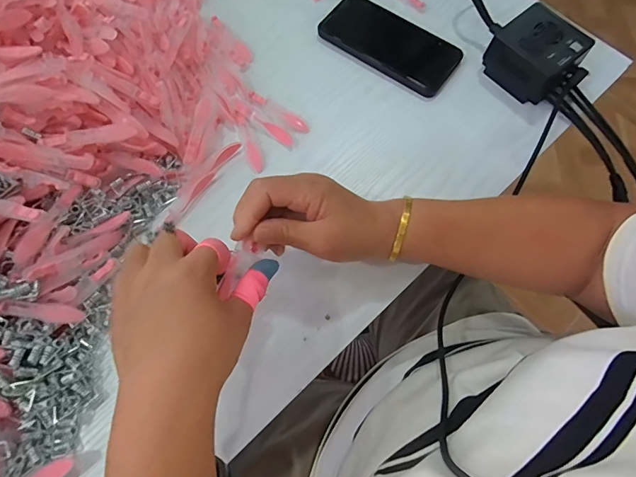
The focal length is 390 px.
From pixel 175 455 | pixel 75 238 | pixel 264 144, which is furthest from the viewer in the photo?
pixel 264 144

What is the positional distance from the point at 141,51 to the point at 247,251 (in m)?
0.270

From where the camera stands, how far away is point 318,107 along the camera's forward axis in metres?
0.424

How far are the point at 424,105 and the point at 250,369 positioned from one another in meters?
0.319

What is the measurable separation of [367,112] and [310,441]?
373 mm

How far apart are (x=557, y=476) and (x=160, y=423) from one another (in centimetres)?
21.3

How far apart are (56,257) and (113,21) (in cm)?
23.6

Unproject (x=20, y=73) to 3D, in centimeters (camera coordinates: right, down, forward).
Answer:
(-25.2, -14.0, 33.5)

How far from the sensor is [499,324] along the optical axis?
0.470 meters

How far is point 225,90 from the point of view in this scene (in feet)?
1.388

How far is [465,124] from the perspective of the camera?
16.31 inches

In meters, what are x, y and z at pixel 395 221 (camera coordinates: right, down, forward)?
(0.061, -0.014, 0.310)

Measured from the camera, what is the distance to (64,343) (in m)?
0.334

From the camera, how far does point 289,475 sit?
1.458ft

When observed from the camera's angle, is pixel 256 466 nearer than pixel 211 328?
No

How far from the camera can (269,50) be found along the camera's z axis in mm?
451

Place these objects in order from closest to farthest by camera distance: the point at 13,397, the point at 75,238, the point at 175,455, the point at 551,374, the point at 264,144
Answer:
the point at 175,455 → the point at 551,374 → the point at 13,397 → the point at 75,238 → the point at 264,144

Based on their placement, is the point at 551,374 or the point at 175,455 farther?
the point at 551,374

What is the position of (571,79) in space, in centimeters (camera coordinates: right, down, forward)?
(27.3, -17.2, 41.2)

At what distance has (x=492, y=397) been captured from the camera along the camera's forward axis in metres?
0.276

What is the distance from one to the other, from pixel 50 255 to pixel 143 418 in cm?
19.2

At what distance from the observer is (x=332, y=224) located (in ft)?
0.945

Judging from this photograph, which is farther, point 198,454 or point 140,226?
point 140,226
